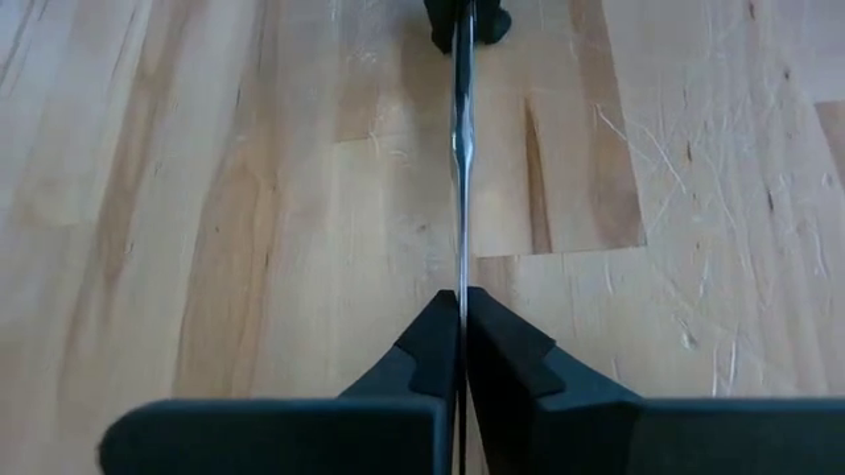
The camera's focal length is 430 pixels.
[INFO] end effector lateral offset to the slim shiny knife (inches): 0.1 right
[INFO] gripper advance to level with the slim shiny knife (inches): 1.8
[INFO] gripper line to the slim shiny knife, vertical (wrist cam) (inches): 2.4 up
